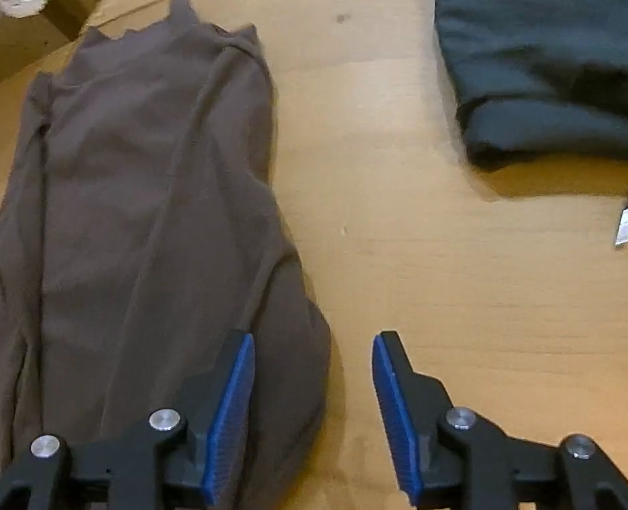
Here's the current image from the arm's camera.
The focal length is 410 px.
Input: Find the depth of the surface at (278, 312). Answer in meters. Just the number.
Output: 0.207
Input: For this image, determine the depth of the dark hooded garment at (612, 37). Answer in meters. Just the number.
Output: 0.166
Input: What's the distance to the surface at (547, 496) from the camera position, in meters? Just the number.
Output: 0.066
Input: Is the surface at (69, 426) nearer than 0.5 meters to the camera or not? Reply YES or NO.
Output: YES
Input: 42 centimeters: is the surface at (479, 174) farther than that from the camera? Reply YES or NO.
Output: NO
